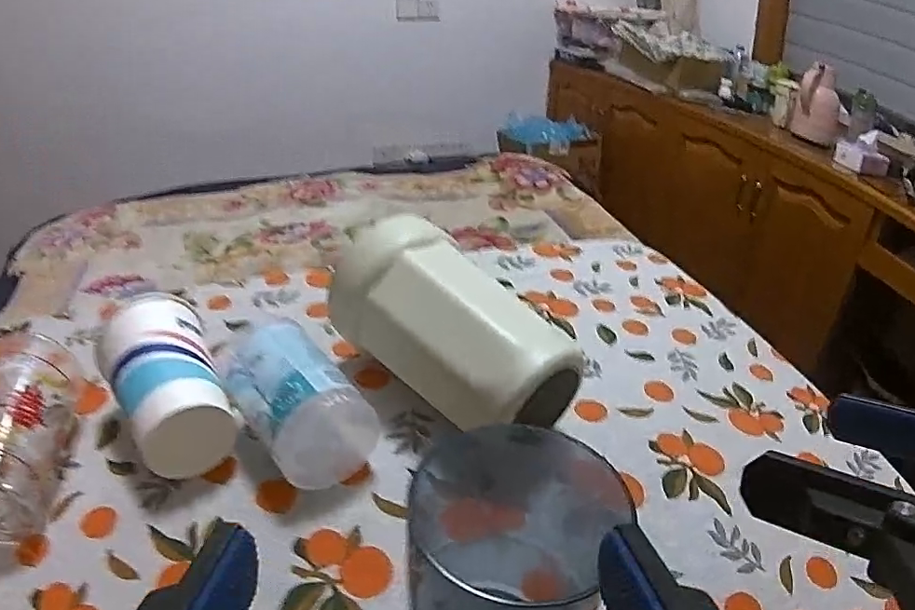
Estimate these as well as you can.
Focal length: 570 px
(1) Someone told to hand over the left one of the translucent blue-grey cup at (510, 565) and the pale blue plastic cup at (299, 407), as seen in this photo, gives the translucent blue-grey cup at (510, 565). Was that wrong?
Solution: yes
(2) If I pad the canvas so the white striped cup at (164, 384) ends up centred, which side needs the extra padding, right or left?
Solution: left
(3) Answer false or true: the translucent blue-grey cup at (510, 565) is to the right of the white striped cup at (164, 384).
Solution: true
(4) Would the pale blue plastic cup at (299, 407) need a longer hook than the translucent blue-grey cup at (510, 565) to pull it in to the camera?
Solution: yes
